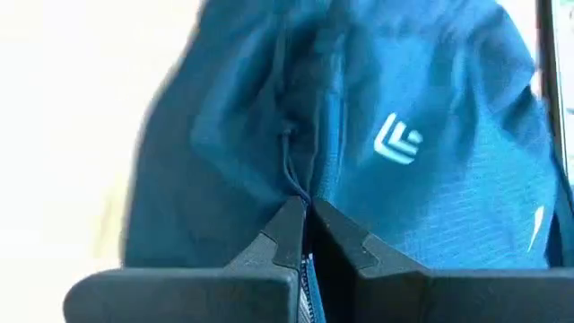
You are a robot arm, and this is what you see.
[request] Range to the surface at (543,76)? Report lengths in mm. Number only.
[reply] 461
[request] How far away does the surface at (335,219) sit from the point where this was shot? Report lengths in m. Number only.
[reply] 0.084
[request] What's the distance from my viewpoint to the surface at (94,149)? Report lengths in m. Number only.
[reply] 0.170
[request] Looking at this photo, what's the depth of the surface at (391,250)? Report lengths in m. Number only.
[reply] 0.066
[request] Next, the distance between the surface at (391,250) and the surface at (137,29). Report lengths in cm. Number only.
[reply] 20.1
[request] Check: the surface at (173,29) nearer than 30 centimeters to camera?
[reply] Yep
